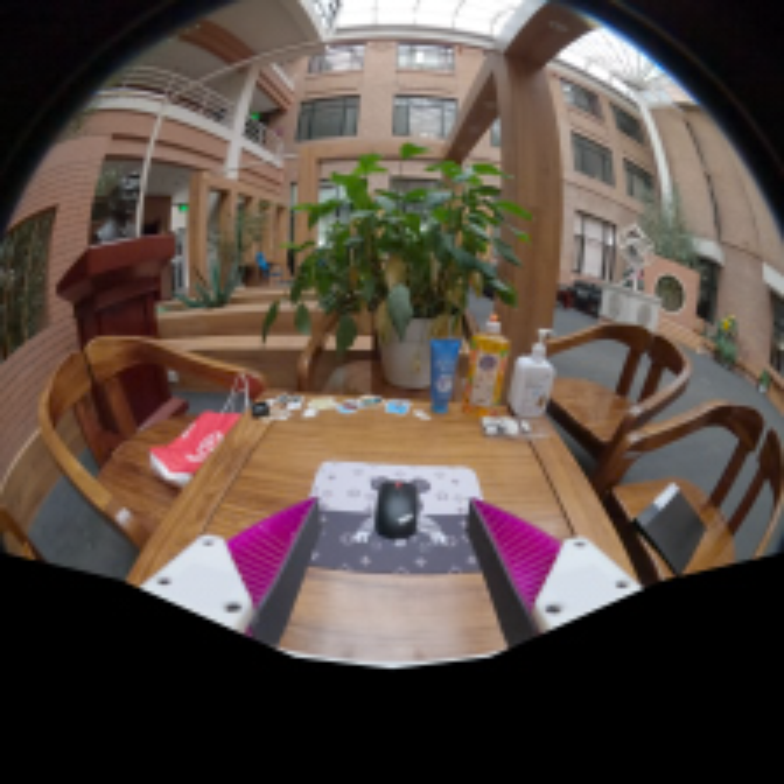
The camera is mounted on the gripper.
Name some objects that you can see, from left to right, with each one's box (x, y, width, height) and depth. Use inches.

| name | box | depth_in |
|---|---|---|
| red paper bag | [150, 374, 98, 112] | 23.6 |
| potted green plant | [287, 154, 245, 234] | 40.4 |
| black computer mouse | [374, 480, 42, 59] | 15.4 |
| small sticker | [385, 399, 25, 17] | 26.7 |
| blue tube | [430, 340, 32, 73] | 23.9 |
| yellow bottle | [462, 315, 49, 101] | 23.3 |
| white pump bottle | [508, 329, 48, 87] | 23.9 |
| wooden chair | [546, 322, 144, 154] | 39.4 |

